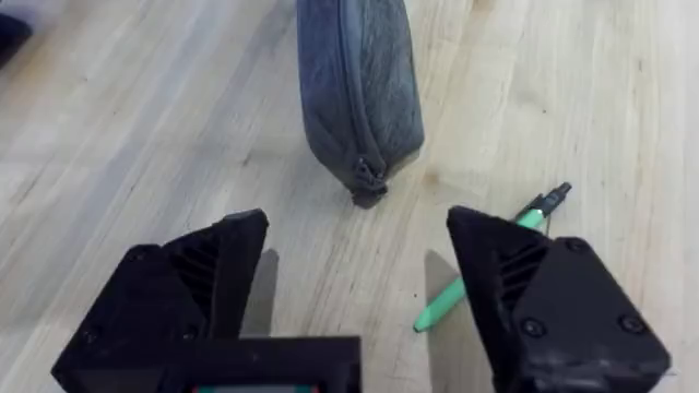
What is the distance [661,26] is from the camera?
0.345 metres

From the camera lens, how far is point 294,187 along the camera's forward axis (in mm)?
271

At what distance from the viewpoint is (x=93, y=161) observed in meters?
0.270

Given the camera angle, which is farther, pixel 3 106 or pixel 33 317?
pixel 3 106

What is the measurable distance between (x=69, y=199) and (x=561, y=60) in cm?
37.8

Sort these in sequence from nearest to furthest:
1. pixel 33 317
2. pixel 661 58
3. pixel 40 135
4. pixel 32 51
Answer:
pixel 33 317 < pixel 40 135 < pixel 32 51 < pixel 661 58

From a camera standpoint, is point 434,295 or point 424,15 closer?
point 434,295

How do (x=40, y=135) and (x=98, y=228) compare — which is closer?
(x=98, y=228)

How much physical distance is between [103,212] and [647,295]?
0.355 m

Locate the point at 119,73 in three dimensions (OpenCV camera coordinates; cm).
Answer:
(-17.5, -8.7, 29.7)

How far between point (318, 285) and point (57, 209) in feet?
0.577

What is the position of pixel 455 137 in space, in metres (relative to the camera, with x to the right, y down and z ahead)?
(0.075, -0.039, 0.293)

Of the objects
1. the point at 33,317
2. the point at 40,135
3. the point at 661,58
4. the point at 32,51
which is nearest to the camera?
the point at 33,317

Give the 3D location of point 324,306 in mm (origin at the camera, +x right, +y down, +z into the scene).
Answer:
(-18, 71, 243)

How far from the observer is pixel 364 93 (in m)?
0.212

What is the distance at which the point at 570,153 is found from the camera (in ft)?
0.961

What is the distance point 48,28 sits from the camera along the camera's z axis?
309 mm

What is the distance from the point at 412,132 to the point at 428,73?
81mm

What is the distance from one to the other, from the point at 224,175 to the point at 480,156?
0.180 meters

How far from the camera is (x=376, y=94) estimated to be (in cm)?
22.0

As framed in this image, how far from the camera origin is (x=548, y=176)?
0.934 ft

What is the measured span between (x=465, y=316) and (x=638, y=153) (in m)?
0.184

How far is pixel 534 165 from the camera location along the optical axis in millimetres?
288
